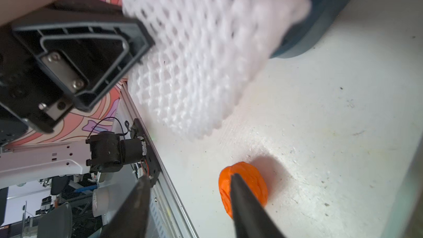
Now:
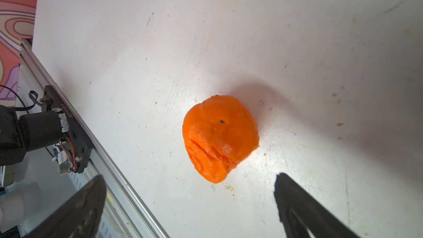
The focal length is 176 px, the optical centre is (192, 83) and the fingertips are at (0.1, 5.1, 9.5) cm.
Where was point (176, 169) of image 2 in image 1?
[214, 204]
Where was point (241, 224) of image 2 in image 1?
out of view
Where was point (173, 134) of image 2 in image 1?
[214, 178]
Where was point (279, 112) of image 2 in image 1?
[286, 183]
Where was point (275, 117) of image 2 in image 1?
[284, 186]
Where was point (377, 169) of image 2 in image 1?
out of view
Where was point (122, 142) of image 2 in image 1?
[181, 173]
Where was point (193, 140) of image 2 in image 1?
[223, 190]
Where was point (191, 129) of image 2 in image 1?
[223, 182]
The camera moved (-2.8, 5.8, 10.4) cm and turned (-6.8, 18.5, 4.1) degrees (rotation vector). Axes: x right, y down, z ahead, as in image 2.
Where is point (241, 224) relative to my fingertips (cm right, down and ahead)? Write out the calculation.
In image 1: out of view, so can't triangulate
Estimated depth: about 17.5 cm
Right of the camera: about 4.9 cm
Down from the camera: about 13.1 cm
Offset = (right, down, depth) - fingertips = (4.9, 13.1, 17.5) - (0.1, 5.1, 9.5) = (4.8, 8.0, 8.0) cm
Between the fingers? no
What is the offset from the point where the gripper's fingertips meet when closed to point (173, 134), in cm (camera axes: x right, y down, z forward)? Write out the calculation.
In image 1: (214, 178)
Lens distortion: small, but non-square pixels can throw off triangulation
Estimated depth: about 21.6 cm
Right of the camera: about -2.3 cm
Down from the camera: about 5.8 cm
Offset = (right, down, depth) - fingertips = (-2.3, 5.8, 21.6) - (0.1, 5.1, 9.5) = (-2.4, 0.7, 12.1) cm
Between the fingers? no
